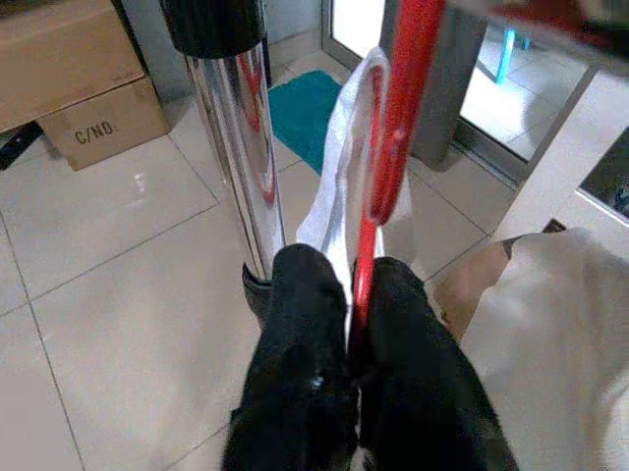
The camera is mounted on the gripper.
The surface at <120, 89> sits 1.096 m from the camera.
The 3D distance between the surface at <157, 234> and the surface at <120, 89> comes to 0.419 m.
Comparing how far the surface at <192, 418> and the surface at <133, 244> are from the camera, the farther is the surface at <133, 244>.
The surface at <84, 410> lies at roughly 0.834 m from the camera.
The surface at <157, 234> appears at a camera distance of 1.061 m.
